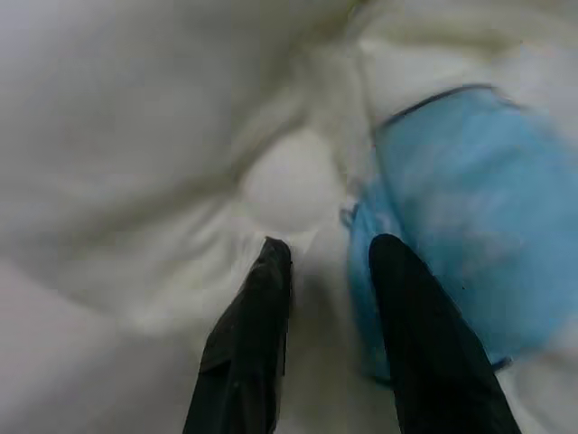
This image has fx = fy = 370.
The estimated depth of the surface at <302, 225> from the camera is 10 centimetres.
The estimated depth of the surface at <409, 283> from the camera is 8 centimetres.
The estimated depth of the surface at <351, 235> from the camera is 10 centimetres.
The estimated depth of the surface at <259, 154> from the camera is 10 centimetres.
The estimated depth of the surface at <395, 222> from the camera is 10 centimetres.
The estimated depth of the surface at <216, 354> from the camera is 7 centimetres.
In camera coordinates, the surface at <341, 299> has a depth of 10 centimetres.
